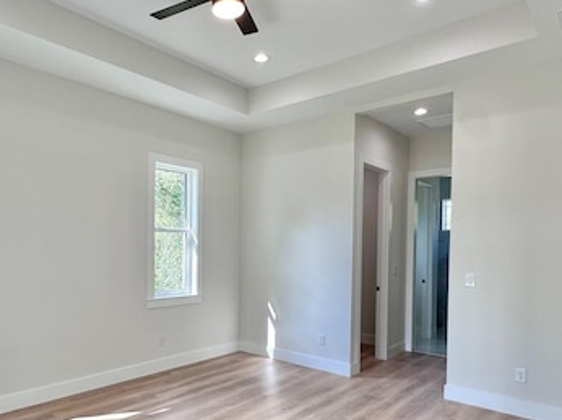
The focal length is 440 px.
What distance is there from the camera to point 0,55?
10.9ft

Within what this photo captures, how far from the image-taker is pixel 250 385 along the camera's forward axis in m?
4.22

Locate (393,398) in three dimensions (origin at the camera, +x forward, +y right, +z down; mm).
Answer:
(4095, 1022, 1772)

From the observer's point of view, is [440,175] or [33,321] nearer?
[33,321]

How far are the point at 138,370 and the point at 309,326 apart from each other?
2.01 m

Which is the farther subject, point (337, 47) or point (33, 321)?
point (337, 47)

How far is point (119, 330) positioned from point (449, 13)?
3938 millimetres

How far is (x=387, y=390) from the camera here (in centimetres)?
432

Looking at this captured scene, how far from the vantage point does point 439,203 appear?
21.9 ft

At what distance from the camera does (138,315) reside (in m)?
4.36

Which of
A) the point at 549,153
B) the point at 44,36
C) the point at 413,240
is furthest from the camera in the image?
the point at 413,240

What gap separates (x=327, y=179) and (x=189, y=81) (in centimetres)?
184

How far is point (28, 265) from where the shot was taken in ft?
11.3

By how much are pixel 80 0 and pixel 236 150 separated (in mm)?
2844

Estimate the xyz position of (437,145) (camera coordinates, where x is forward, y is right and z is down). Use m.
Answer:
(6.08, 1.93, -0.78)

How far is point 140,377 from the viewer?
4.27 meters

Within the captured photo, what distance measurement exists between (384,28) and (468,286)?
2.31 meters

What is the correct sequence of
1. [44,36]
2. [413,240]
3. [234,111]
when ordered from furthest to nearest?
[413,240]
[234,111]
[44,36]

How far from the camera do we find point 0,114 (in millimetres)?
3344

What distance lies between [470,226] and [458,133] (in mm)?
837

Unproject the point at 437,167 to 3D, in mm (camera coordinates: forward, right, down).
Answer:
(6071, 1943, -495)

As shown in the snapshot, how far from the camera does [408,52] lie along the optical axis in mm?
4033

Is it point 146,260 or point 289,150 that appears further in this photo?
point 289,150
